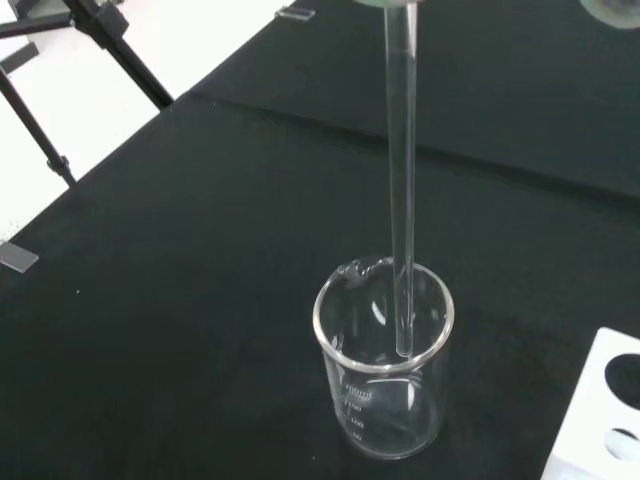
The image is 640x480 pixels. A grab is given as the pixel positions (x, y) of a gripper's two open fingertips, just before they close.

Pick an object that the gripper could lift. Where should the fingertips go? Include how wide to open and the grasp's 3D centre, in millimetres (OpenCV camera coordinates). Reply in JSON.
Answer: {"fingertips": [[300, 346], [472, 337]], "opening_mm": 89, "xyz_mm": [32, 53, 319]}

